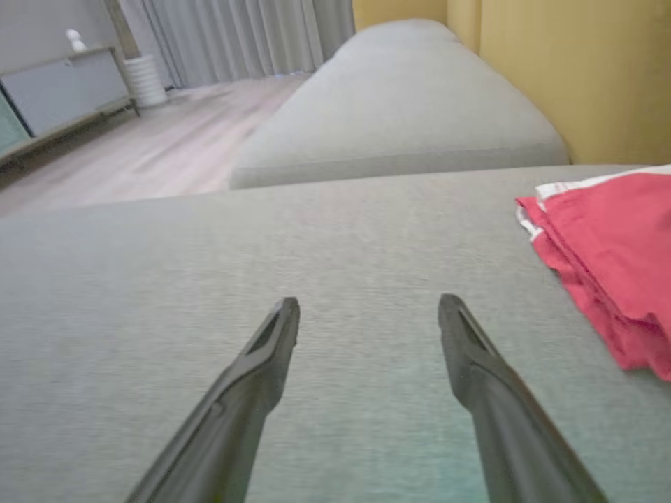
> Compare the depth of the spot at <198, 58> and the spot at <1, 342>; which is closer to the camera? Return JSON.
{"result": "spot at <1, 342>"}
> How far does the spot at <105, 316> lie from the point of view of this shot in mm? Return JSON.
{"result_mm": 234}
> Please tell me the depth of the spot at <465, 378> as seen from the camera. Give it in mm. Return JSON.
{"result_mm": 79}
> How much further from the lens than the spot at <353, 79> is the spot at <309, 51> in mm? Return JSON.
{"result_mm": 2458}
> Estimate how far from the lens the spot at <576, 210> is. Give it in mm. Return JSON.
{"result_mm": 212}
> Distance, the spot at <1, 342> to the spot at <353, 79> in mm? Return JSON.
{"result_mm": 832}
